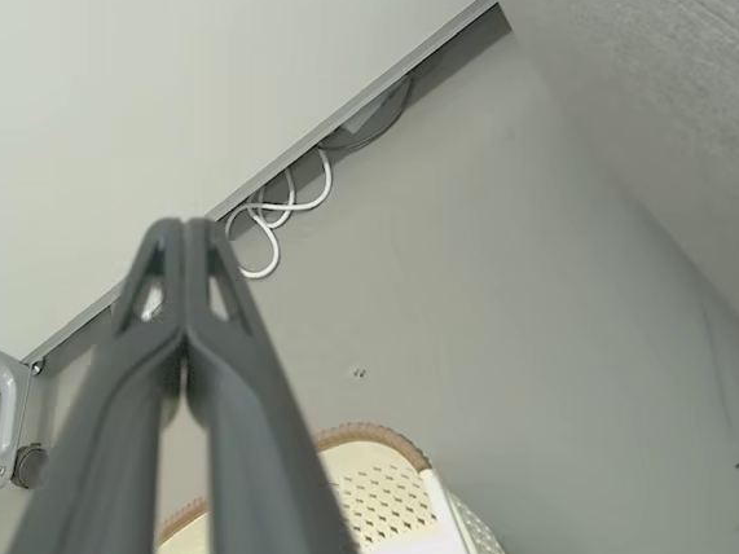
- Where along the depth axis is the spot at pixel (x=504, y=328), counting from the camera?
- 64.0 cm
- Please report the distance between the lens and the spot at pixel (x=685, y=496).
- 50.7 cm
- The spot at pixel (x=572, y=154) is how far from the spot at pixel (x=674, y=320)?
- 20.2 cm
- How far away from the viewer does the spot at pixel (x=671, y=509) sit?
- 50.8 cm
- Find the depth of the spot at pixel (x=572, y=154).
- 69.4 cm
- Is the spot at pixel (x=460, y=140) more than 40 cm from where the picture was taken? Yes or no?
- yes
